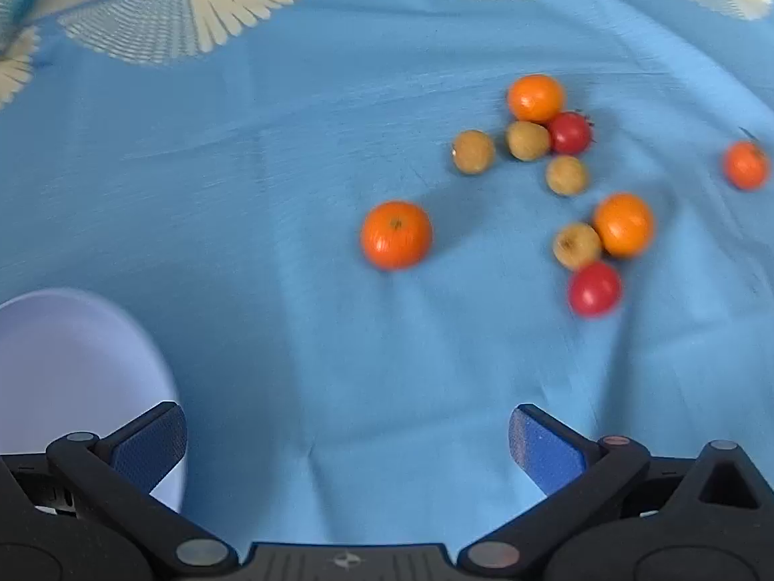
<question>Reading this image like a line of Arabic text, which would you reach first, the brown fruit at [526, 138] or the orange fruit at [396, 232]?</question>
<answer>the brown fruit</answer>
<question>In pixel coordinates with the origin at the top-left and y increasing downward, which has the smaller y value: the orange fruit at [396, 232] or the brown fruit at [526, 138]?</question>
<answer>the brown fruit</answer>
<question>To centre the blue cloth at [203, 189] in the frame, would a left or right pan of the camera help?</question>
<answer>left</answer>
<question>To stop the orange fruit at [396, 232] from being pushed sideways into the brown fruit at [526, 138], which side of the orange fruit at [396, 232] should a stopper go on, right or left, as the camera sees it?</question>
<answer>right</answer>
